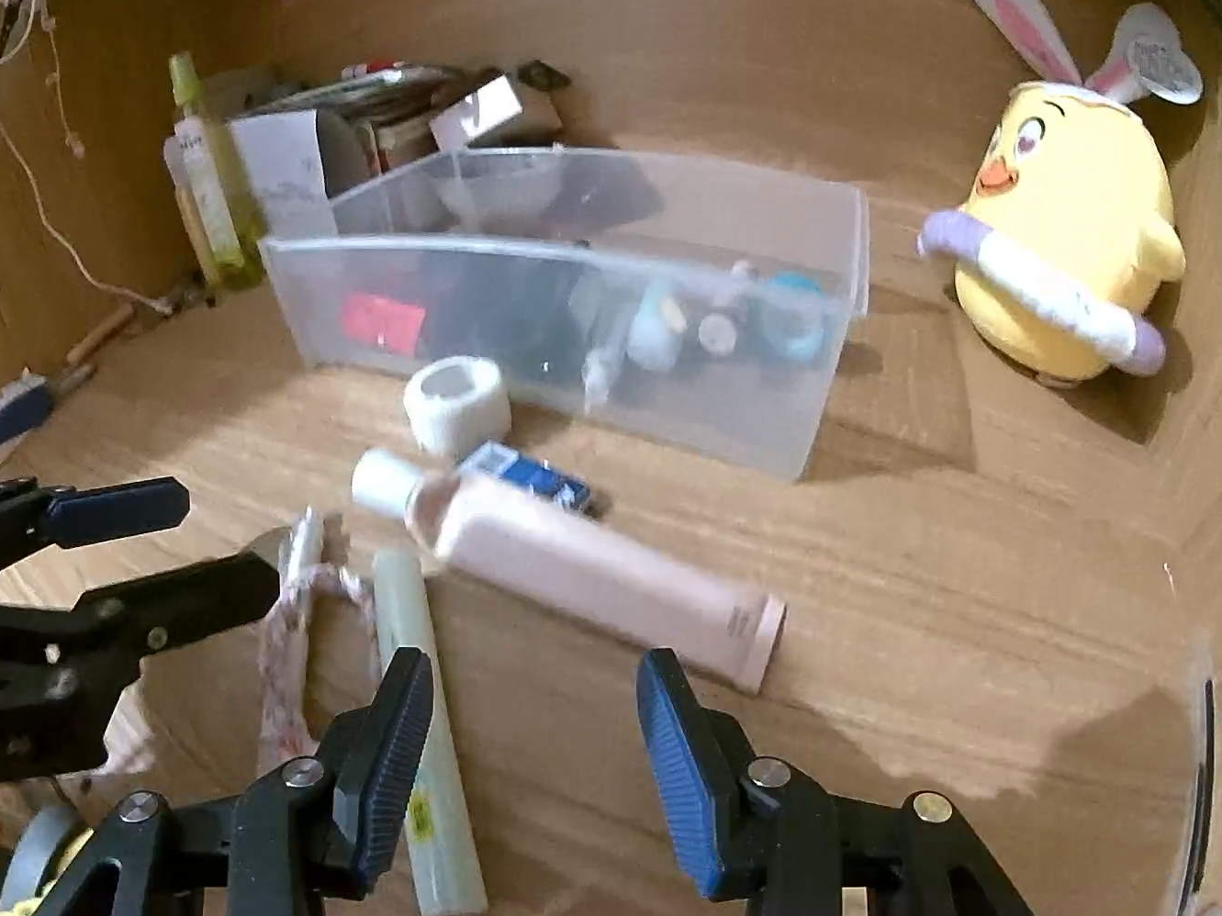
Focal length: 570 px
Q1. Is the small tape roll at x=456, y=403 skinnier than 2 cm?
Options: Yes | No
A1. No

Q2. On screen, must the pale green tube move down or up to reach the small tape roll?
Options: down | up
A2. up

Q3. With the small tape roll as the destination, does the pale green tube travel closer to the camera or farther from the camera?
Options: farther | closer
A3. farther

